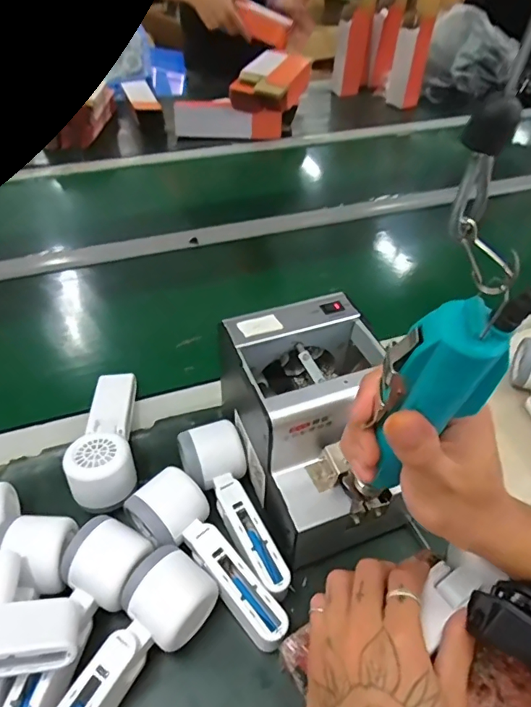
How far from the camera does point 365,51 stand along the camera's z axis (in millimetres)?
1358

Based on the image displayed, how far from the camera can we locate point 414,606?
11.96 inches

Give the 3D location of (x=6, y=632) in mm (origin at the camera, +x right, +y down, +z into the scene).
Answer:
(-166, 180, 310)

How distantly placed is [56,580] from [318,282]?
529 millimetres

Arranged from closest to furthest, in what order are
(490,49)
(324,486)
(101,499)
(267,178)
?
1. (324,486)
2. (101,499)
3. (267,178)
4. (490,49)

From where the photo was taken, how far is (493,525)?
287mm

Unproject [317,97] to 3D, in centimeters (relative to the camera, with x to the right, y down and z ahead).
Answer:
(14.9, -73.0, 137.3)

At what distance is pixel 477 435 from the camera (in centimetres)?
27.9

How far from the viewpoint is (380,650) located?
0.929 ft

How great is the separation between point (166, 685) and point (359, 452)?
23.6cm

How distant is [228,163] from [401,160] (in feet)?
1.781

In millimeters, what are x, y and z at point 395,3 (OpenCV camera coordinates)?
(333, -899, 1237)

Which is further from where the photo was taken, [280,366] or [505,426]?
[505,426]

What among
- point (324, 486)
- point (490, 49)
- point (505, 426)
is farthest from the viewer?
point (490, 49)

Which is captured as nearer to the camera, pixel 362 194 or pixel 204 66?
pixel 204 66

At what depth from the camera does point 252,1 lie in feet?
3.791

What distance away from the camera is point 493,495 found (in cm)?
27.9

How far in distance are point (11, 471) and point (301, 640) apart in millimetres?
313

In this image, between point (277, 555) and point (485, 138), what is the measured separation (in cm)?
33.9

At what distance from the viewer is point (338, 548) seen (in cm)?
42.1

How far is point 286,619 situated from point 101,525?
6.45 inches

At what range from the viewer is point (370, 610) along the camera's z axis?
0.307 m

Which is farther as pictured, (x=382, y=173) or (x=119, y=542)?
(x=382, y=173)
